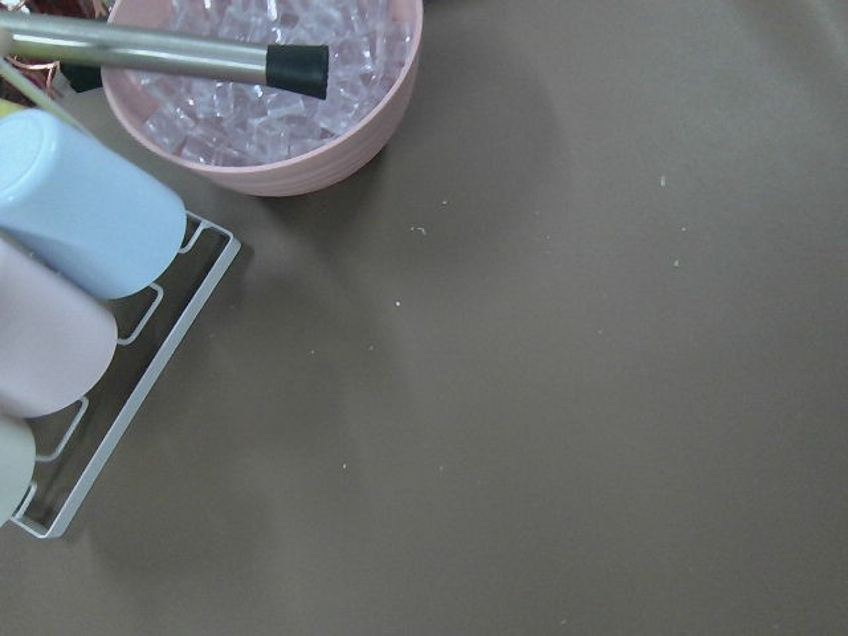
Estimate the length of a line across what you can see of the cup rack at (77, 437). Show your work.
Actual size ≈ 23.0 cm
Edge pixels: (17, 524), (206, 220)
Size in pixels = √((206 - 17)² + (524 - 220)²) = 358 px
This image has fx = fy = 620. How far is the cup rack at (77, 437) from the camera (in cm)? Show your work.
Distance from the camera = focal length × actual size / size in pixels = 620 × 23.0 / 358 = 39.8 cm
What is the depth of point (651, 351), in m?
0.380
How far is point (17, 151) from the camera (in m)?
0.280
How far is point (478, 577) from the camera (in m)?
0.354
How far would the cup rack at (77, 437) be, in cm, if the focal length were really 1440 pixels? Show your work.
Distance from the camera = focal length × actual size / size in pixels = 1440 × 23.0 / 358 = 92.5 cm
